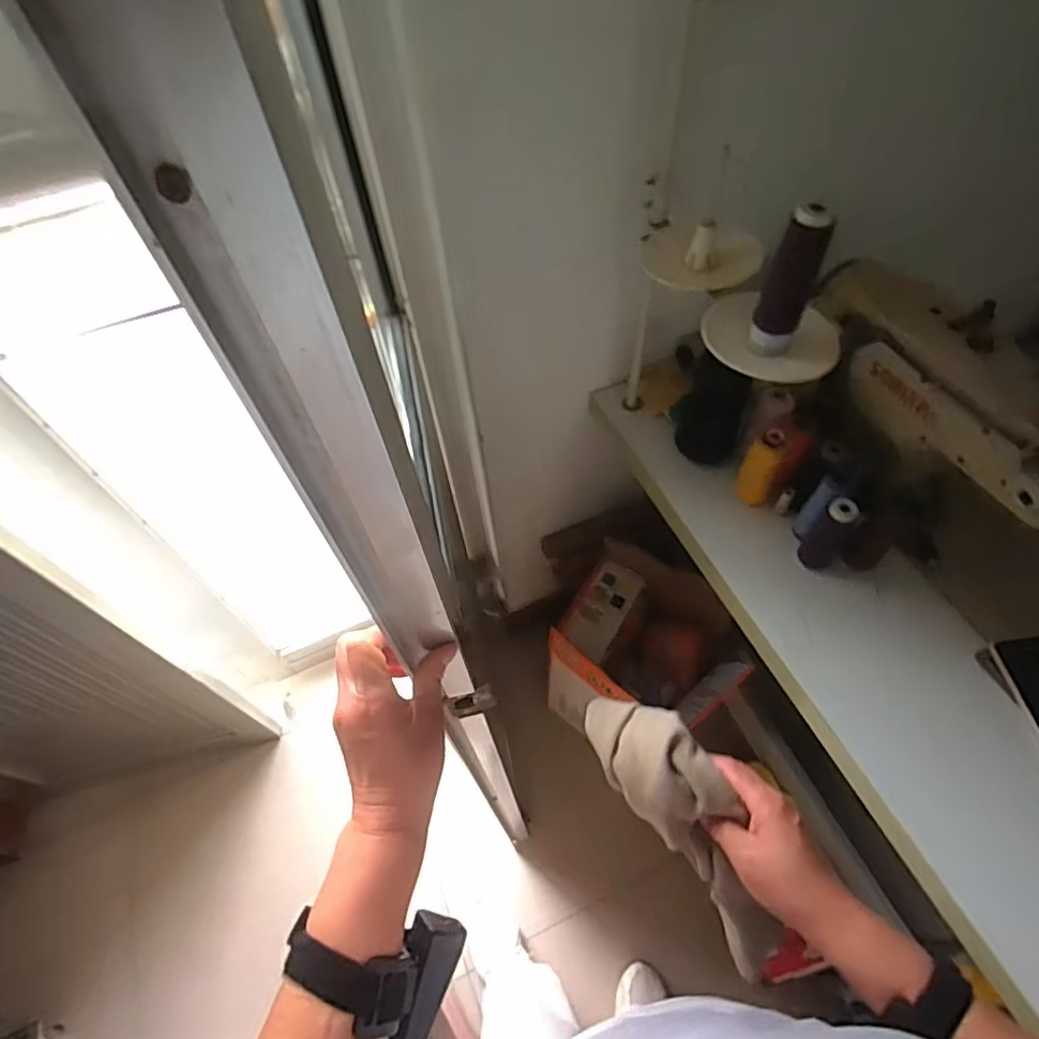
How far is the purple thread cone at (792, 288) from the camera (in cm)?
51.5
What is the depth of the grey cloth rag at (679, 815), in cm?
48.0
